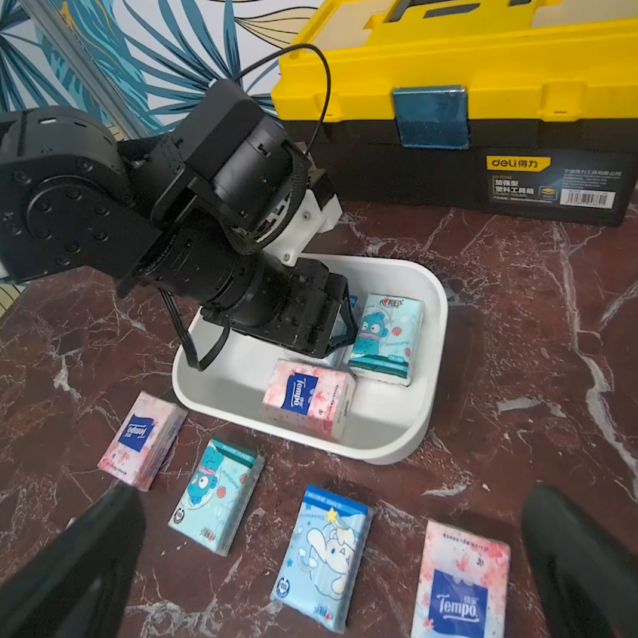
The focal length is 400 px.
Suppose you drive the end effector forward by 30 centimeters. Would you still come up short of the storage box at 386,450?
Nope

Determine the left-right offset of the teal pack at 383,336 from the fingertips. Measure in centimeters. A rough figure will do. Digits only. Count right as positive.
+5

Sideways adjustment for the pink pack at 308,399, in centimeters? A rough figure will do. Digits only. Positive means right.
-2

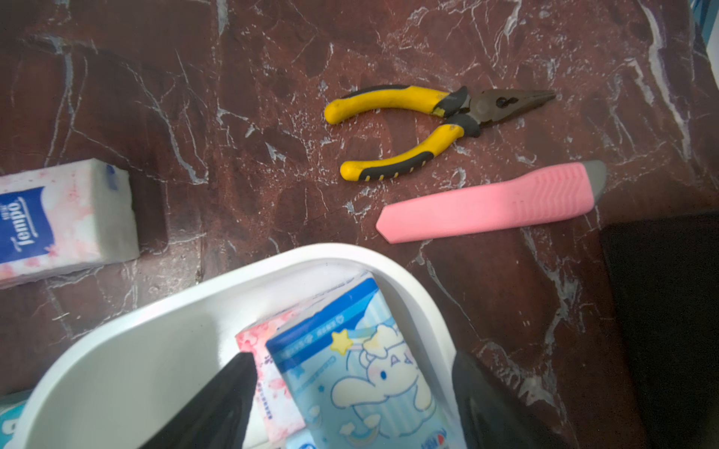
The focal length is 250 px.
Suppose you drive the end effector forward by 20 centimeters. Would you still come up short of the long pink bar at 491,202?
Nope

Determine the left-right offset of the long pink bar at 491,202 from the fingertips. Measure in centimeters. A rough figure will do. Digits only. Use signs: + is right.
+9

